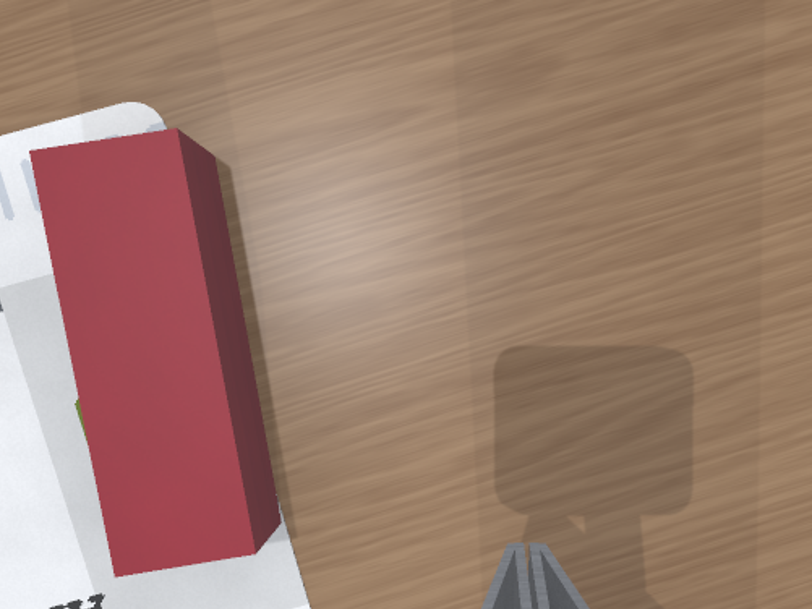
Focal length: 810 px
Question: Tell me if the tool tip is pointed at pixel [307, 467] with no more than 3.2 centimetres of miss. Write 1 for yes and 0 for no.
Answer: 0

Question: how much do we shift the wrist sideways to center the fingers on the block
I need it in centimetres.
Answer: 8.7 left

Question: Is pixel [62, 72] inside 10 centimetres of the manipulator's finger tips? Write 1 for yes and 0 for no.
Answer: 0

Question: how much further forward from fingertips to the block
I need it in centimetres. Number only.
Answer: 5.1

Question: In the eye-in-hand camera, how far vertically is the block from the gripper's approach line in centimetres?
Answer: 2.9 up

